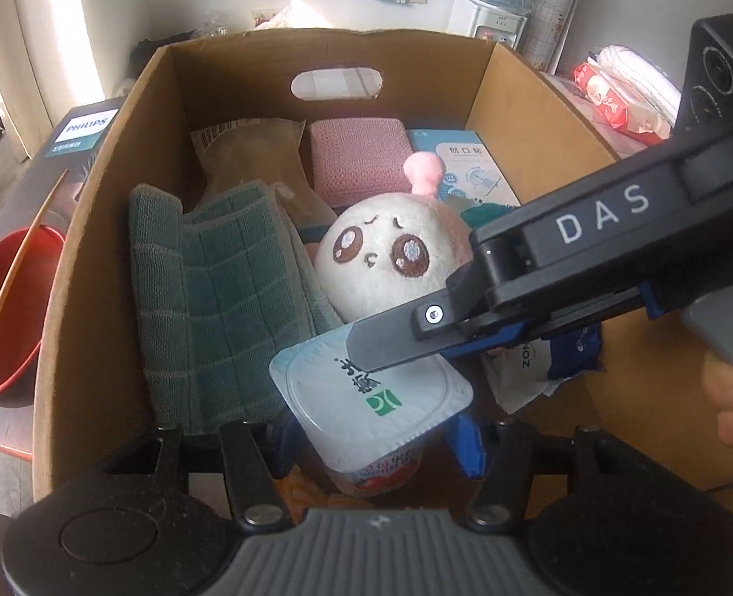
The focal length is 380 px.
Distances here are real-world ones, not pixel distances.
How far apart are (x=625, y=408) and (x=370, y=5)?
1.936 m

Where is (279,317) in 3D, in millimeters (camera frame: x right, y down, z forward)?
(-47, 10, 203)

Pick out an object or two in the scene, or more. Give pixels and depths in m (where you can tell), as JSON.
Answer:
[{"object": "beige packet", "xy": [252, 152], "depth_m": 0.268}, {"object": "yogurt cup", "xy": [374, 400], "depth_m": 0.129}, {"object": "pink sponge", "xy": [359, 158], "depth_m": 0.294}, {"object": "cardboard box", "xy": [107, 219], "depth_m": 0.146}, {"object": "folded green cloth", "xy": [220, 291], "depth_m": 0.210}, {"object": "red bucket", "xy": [10, 312]}]

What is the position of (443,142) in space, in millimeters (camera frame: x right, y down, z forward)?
(70, -143, 327)

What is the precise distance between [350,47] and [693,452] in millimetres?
373

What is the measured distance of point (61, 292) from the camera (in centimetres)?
10.9

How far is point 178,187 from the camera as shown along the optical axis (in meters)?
0.251

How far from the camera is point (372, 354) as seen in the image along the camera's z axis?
125 mm

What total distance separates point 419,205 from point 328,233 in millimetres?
50

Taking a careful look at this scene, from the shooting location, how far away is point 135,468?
7.6 centimetres

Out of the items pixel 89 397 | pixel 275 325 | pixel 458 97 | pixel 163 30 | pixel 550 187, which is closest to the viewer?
pixel 89 397

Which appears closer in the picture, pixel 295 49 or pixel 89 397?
pixel 89 397

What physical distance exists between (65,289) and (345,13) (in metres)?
1.929

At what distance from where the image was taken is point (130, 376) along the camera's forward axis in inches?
5.82

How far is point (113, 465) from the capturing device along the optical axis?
0.231 feet

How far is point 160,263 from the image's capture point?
166mm

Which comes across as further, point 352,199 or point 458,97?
point 458,97

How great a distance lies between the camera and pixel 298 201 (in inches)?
10.12
